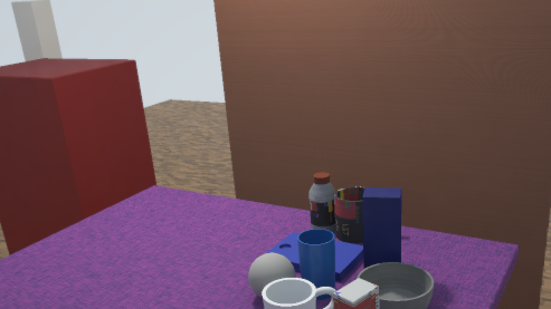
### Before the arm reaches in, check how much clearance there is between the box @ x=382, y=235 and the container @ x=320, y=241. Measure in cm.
approx. 5 centimeters

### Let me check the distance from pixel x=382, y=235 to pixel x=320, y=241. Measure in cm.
approx. 9 centimeters

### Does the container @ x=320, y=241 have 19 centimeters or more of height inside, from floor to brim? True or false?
false

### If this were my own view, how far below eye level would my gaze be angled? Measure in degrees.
approx. 17°

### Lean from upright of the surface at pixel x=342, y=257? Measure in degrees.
approx. 90°

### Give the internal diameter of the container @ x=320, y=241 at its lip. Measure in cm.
approx. 5 centimeters

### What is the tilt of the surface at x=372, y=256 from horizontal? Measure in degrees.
approx. 90°

